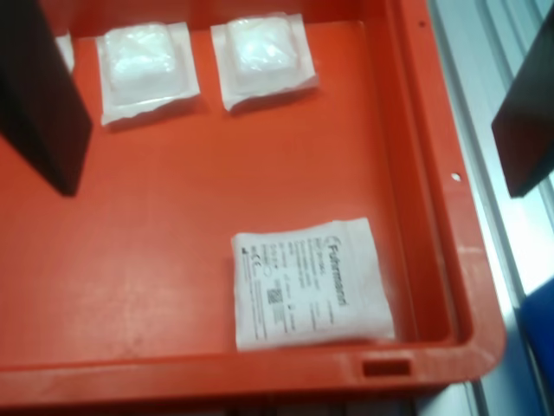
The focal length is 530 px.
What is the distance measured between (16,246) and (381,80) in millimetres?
270

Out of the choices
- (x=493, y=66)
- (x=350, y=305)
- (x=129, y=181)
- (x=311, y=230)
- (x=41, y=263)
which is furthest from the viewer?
(x=493, y=66)

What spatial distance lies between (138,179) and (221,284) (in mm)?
96

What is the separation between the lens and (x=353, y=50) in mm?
407

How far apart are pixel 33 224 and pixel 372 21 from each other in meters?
0.277

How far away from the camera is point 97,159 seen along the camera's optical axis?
37.1 centimetres

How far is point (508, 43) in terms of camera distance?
16.21 inches

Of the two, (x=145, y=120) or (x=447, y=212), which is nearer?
(x=447, y=212)

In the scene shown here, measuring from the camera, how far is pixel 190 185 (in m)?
0.362

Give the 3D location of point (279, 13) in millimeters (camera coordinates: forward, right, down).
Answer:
(402, 1, -143)

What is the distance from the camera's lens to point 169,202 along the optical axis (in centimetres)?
35.6

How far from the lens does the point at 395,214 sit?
0.350 metres

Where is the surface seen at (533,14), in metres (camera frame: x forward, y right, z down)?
(0.424, 0.204, -0.150)

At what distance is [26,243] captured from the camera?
1.133 feet

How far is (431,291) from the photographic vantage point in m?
0.288

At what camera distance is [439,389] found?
11.62 inches

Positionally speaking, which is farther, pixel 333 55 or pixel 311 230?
pixel 333 55

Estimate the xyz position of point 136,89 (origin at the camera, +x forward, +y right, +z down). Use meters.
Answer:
(0.376, -0.100, -0.080)

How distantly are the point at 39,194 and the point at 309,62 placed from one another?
0.212 meters

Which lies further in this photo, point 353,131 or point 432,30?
point 353,131

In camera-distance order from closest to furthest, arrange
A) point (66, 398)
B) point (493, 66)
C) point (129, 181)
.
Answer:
point (66, 398) < point (129, 181) < point (493, 66)

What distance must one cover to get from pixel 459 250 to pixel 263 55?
0.196m

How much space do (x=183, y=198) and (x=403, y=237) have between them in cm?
14.8
